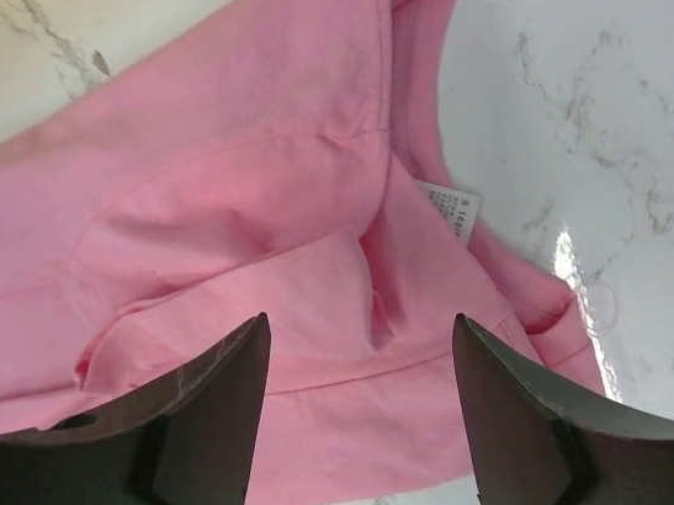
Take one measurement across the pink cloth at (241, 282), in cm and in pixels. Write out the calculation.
Actual size ≈ 24.8 cm
Edges: (153, 54), (327, 501)
Size in pixels = √((327 − 153)² + (501 − 54)²) = 480 px
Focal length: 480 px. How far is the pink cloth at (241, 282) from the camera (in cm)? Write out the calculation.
Distance from the camera = focal length × actual size / size in pixels = 480 × 24.8 / 480 = 24.8 cm
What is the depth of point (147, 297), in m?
0.255
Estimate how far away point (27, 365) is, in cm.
29.8
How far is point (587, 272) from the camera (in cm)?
20.5
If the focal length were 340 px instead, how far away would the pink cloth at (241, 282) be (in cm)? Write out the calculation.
Distance from the camera = focal length × actual size / size in pixels = 340 × 24.8 / 480 = 17.6 cm
